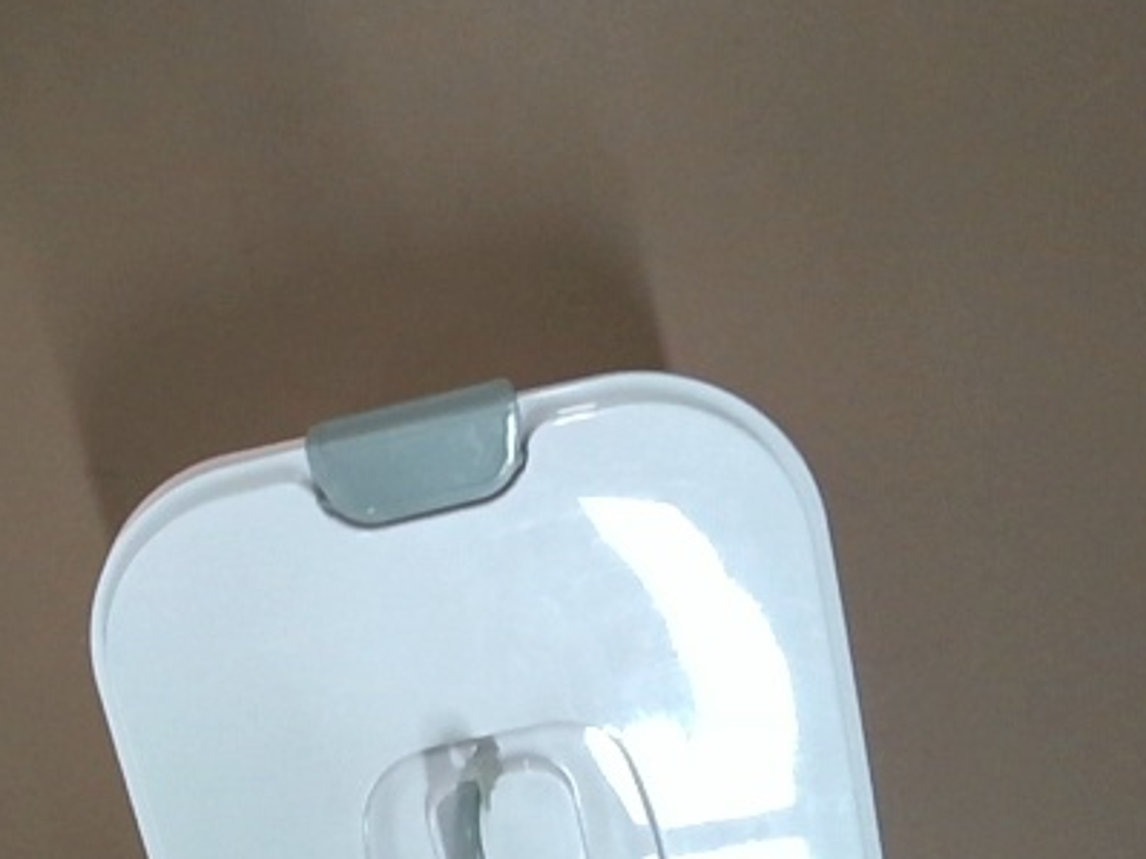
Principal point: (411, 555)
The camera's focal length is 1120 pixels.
With the camera at the origin and axes x forward, y right, z down, what are the coordinates of the lid in centimetres?
(35.4, 2.0, 3.9)

Provide the 3D position vector of the grey clip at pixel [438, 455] in the camera's frame, axes x forward, y right, z down, in centimetres.
(33.4, 0.8, -3.0)

